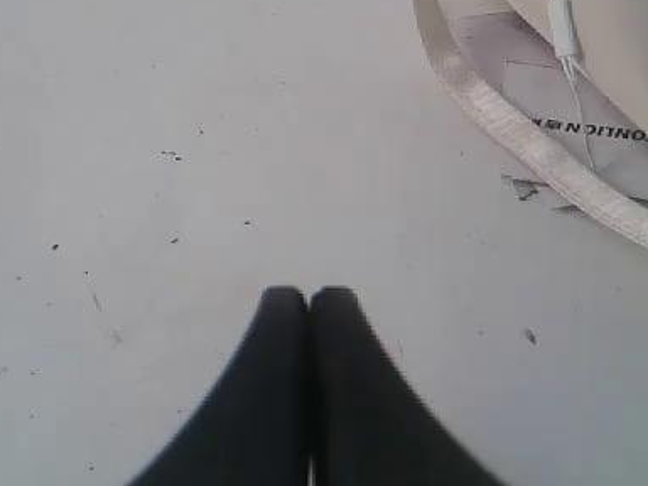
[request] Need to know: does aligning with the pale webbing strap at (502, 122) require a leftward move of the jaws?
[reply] no
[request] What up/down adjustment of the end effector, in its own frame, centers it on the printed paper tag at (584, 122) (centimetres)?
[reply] down 3.6 centimetres
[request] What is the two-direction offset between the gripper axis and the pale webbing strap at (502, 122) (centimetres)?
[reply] right 7.4 centimetres; down 3.5 centimetres
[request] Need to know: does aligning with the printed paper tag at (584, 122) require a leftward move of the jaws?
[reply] no
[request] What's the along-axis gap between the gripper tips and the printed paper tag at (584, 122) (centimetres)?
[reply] 19.1 centimetres
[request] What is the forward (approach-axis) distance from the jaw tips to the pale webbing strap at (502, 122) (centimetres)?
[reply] 18.8 centimetres
